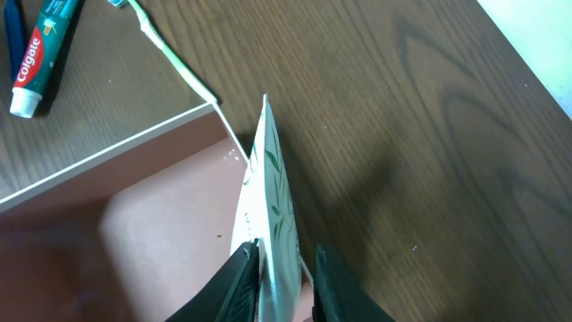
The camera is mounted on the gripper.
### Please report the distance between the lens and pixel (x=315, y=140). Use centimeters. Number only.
29.7

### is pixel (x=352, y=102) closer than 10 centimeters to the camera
Nope

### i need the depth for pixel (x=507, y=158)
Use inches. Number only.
12.0

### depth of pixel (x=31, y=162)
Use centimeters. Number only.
27.7

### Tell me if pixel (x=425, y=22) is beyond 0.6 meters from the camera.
Nope

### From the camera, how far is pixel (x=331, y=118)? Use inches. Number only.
11.9

